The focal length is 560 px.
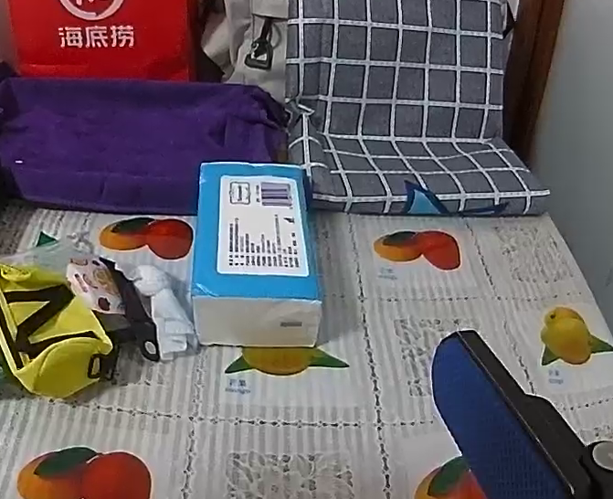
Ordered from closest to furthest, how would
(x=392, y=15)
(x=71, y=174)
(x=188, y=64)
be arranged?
(x=71, y=174), (x=392, y=15), (x=188, y=64)

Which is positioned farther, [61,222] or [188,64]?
[188,64]

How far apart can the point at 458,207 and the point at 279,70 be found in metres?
0.266

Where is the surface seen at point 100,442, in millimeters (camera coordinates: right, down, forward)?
(-127, 129, 333)

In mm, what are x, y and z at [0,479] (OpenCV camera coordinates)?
(-182, 153, 297)

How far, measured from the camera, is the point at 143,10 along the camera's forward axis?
590 millimetres

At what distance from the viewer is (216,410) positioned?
14.41 inches

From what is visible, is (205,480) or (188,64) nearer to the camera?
(205,480)

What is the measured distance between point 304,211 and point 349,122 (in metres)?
0.214

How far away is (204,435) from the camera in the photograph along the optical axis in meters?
0.351

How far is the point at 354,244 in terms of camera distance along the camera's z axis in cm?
51.2

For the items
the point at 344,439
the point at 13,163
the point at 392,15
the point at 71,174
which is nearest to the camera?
the point at 344,439

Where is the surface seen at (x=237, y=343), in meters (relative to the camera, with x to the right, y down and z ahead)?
(-0.049, 0.069, 0.407)

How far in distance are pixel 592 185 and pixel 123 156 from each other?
586 millimetres

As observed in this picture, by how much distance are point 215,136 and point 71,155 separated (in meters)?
0.159

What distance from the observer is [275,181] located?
1.544 ft

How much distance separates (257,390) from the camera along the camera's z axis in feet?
1.252

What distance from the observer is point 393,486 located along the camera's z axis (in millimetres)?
337

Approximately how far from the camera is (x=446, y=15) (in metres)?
0.606

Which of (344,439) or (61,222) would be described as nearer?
(344,439)

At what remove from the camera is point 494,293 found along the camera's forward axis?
48.2cm

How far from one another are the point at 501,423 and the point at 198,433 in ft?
0.965

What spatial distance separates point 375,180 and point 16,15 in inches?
18.49
